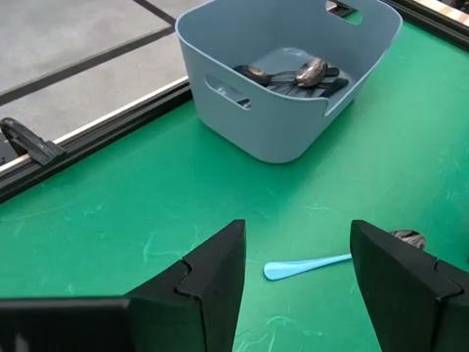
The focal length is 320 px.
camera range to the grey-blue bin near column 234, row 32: 16 inches.
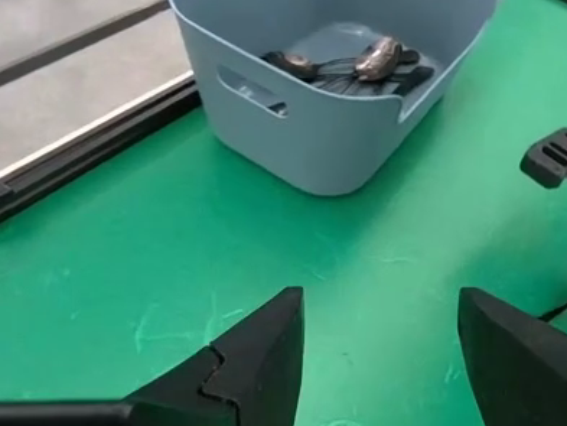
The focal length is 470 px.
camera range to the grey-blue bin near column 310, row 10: 19 inches.
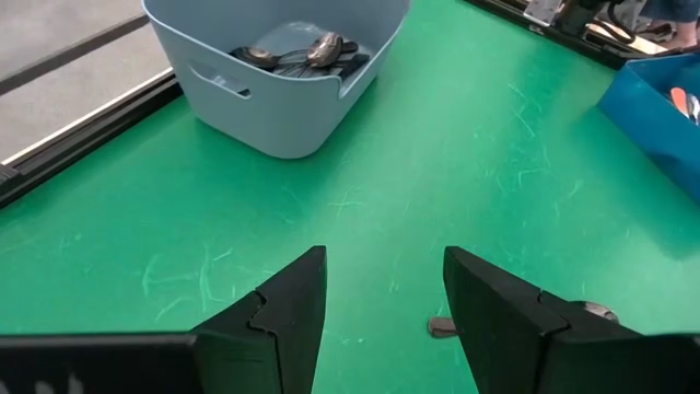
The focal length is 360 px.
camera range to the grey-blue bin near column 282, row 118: 12 inches.
